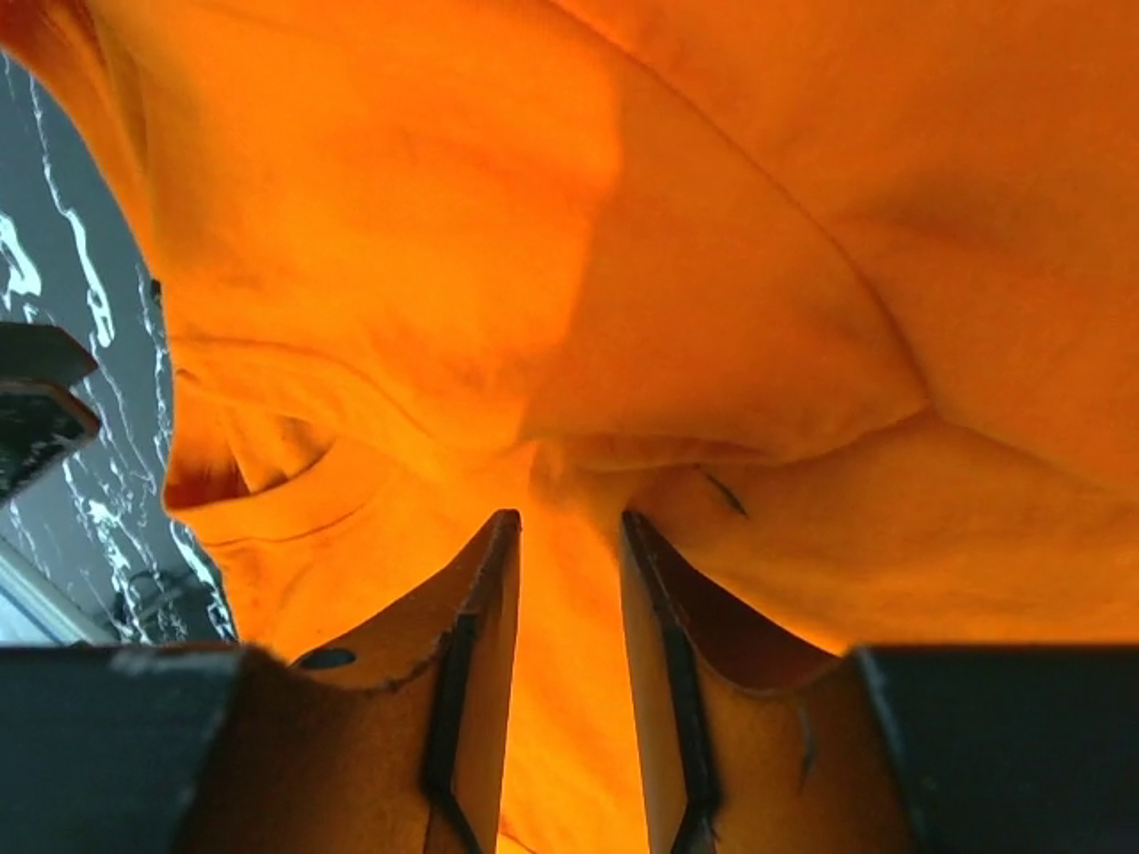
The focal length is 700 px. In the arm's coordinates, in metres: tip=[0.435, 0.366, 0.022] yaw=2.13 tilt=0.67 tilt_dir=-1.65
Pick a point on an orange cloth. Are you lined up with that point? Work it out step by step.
Orange cloth: pixel (531, 257)
Going straight down, the gripper lands at: (581, 513)
Offset right in the picture ≈ -0.008 m
Offset up in the picture ≈ 0.056 m
Picture right, in the arm's axes = (cos(yaw), sin(yaw)) = (cos(2.13), sin(2.13)) = (-0.531, 0.848)
Picture up, in the arm's axes = (-sin(yaw), cos(yaw)) = (-0.848, -0.531)
Move = offset right × picture right + offset up × picture up = -0.008 × (-0.531, 0.848) + 0.056 × (-0.848, -0.531) = (-0.043, -0.037) m
New position = tip + move = (0.435, 0.366) + (-0.043, -0.037) = (0.392, 0.329) m
Distance to move = √((-0.043)² + (-0.037)²) = 0.057 m
Lined up (within 0.02 m)? 0.057 ≥ 0.02, so no
